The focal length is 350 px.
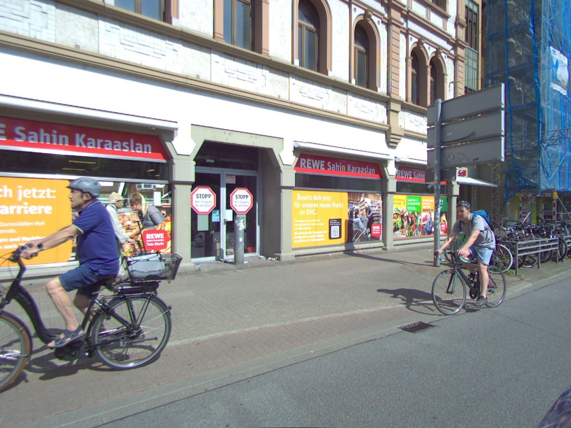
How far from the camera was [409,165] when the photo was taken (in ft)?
44.4

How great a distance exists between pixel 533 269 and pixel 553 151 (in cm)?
1204

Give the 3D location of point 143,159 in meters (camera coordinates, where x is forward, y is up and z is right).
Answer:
(7.72, 1.13, -3.04)

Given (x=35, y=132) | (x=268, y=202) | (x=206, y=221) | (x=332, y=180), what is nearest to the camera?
(x=35, y=132)

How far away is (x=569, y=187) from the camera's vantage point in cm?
1901

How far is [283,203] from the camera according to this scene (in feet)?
31.8

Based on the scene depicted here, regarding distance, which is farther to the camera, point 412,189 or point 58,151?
point 412,189

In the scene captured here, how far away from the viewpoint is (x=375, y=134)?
470 inches

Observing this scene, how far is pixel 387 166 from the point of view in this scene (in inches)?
487

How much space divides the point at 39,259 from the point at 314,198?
26.8 ft

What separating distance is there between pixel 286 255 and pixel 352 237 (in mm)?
2922

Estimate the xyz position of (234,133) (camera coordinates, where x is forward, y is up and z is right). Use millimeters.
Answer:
(8752, 1913, -1259)

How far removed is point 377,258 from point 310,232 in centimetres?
209

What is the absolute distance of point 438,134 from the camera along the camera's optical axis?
9.22 m

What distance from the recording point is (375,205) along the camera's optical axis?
12.3 metres

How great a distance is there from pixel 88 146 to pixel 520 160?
21262 mm

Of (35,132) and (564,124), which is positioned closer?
(35,132)

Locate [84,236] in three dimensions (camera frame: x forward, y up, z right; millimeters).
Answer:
(3055, -183, -1697)

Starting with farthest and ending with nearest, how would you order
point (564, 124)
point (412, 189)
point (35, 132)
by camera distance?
point (564, 124) > point (412, 189) > point (35, 132)

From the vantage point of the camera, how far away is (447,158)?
9.16 metres

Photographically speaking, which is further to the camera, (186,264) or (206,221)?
(206,221)

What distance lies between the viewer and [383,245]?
12.6 metres

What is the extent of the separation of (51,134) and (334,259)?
23.6ft
